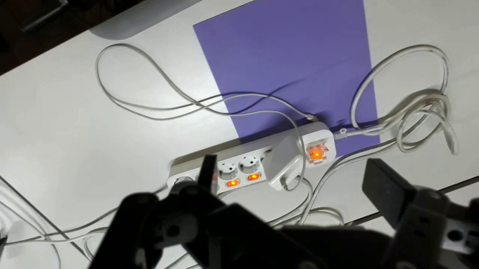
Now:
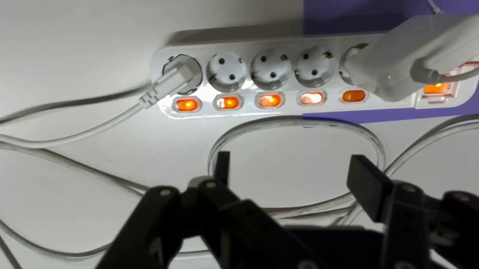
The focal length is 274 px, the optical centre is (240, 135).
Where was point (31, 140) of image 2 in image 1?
hidden
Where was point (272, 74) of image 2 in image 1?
[230, 168]
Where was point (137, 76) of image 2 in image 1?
[160, 183]
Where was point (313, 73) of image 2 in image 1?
[251, 162]
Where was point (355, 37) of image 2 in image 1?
[264, 148]
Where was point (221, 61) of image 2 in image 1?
hidden
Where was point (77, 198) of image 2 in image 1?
hidden
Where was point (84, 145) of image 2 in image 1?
hidden
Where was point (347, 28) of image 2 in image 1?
[263, 134]
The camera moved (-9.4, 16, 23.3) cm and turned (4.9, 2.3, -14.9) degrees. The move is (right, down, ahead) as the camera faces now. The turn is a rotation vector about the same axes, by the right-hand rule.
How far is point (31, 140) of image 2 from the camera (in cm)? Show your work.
In image 1: hidden, so can't triangulate
Depth ≈ 33.2 cm
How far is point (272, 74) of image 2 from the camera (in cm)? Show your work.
In image 1: (230, 168)
Lens distortion: small
With the camera's turn undone = (230, 168) rotated by (-4.9, -2.3, 14.9) degrees = (208, 187)
Parallax in y = 187 - 74 = 113 px
Pixels from centre = 187 - 135 = 52 px
Depth = (focal length * move down - pixels from centre * move ahead) / parallax = (274 * 16 - 52 * 23.3) / 113 = (4384 - 1211.6) / 113 = 3172.4 / 113 = 28.1 cm
